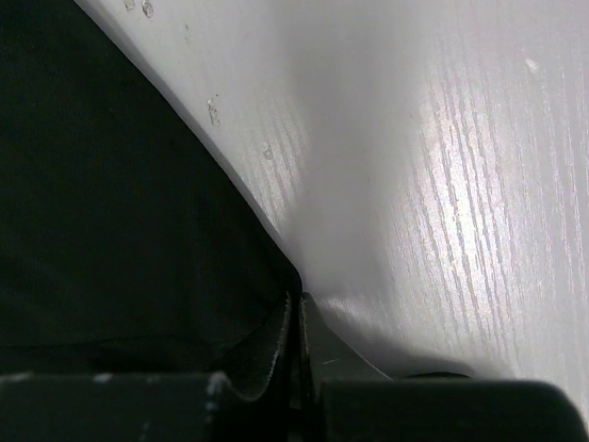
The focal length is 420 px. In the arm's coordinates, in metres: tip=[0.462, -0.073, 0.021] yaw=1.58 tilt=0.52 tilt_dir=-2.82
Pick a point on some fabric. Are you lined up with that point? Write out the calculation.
Fabric: at (112, 254)
Spot straight below the gripper: (298, 295)
Gap right in the image: about -0.071 m
Gap up in the image: about 0.013 m
Image right, in the arm's axes = (cos(yaw), sin(yaw)) = (cos(1.58), sin(1.58)) = (-0.009, 1.000)
Image up, in the arm's axes = (-sin(yaw), cos(yaw)) = (-1.000, -0.009)
Move = gap right * image right + gap up * image up = -0.071 * (-0.009, 1.000) + 0.013 * (-1.000, -0.009) = (-0.012, -0.071) m
Target = tip + move = (0.462, -0.073) + (-0.012, -0.071) = (0.450, -0.144) m
Length of the move = sqrt((-0.012)^2 + (-0.071)^2) = 0.072 m
Lined up (within 0.02 m)? 0.072 >= 0.02, so no
